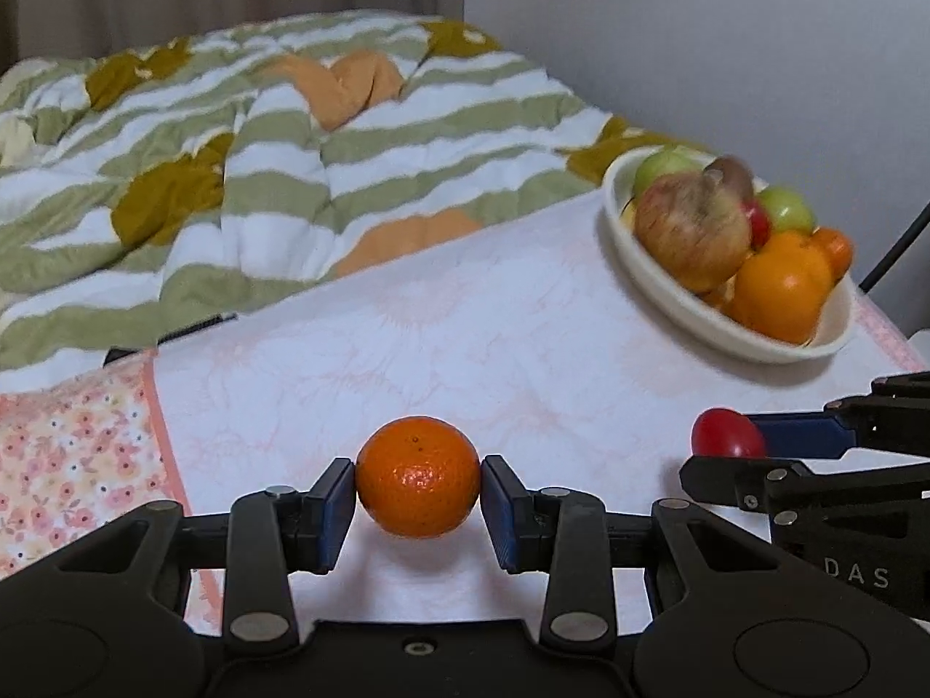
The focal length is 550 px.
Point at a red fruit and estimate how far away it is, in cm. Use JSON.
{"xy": [726, 434], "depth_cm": 17.9}
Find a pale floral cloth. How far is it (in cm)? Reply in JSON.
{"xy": [421, 336], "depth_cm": 27.5}
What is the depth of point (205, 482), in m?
0.215
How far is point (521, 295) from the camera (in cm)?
30.0
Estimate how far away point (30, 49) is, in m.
0.827
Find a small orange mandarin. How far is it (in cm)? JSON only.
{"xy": [419, 476], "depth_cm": 14.3}
